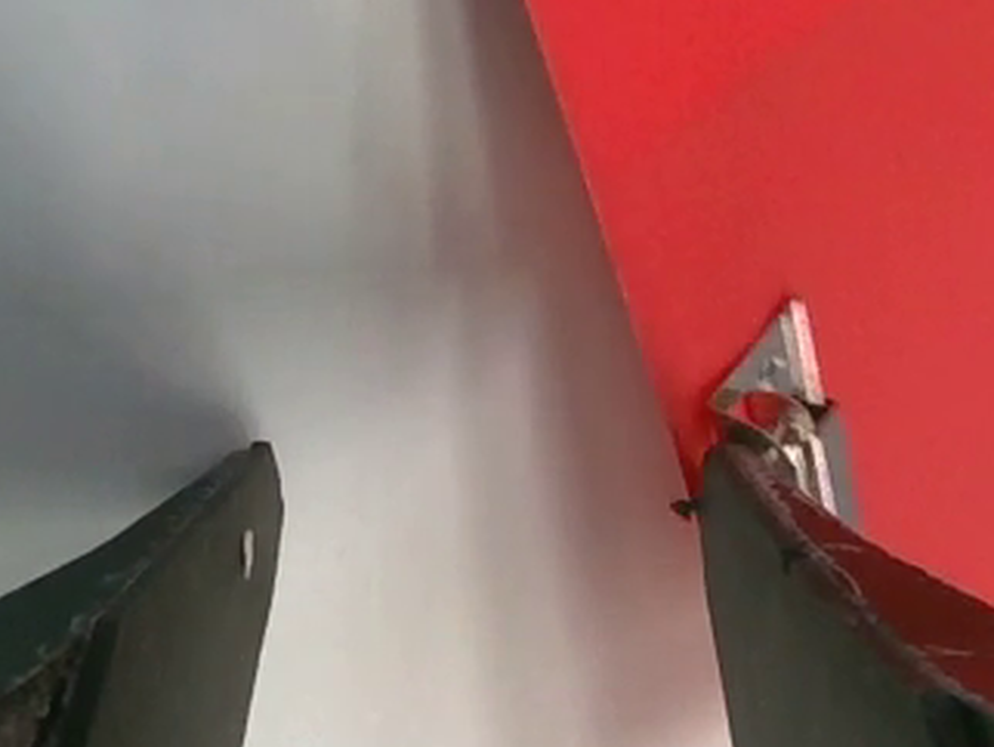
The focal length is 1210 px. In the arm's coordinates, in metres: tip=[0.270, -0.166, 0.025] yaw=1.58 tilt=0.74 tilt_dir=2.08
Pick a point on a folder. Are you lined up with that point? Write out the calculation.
Folder: at (977, 41)
Going straight down, the gripper lands at: (388, 387)
Gap right in the image ≈ 0.111 m
Gap up in the image ≈ 0.027 m
Image right, in the arm's axes = (cos(yaw), sin(yaw)) = (cos(1.58), sin(1.58)) = (-0.009, 1.000)
Image up, in the arm's axes = (-sin(yaw), cos(yaw)) = (-1.000, -0.009)
Move = gap right × image right + gap up × image up = 0.111 × (-0.009, 1.000) + 0.027 × (-1.000, -0.009) = (-0.028, 0.111) m
New position = tip + move = (0.270, -0.166) + (-0.028, 0.111) = (0.242, -0.055) m
Length of the move = √((-0.028)² + 0.111²) = 0.114 m
Lined up (within 0.02 m)? 0.114 ≥ 0.02, so no
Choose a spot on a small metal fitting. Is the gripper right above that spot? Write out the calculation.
Small metal fitting: at (776, 387)
Going straight down, the gripper lands at: (388, 387)
Gap right in the image ≈ 0.071 m
Gap up in the image ≈ -0.025 m
Image right, in the arm's axes = (cos(yaw), sin(yaw)) = (cos(1.58), sin(1.58)) = (-0.009, 1.000)
Image up, in the arm's axes = (-sin(yaw), cos(yaw)) = (-1.000, -0.009)
Move = gap right × image right + gap up × image up = 0.071 × (-0.009, 1.000) + (-0.025) × (-1.000, -0.009) = (0.024, 0.071) m
New position = tip + move = (0.270, -0.166) + (0.024, 0.071) = (0.294, -0.095) m
Length of the move = √(0.024² + 0.071²) = 0.075 m
Lined up (within 0.02 m)? 0.075 ≥ 0.02, so no
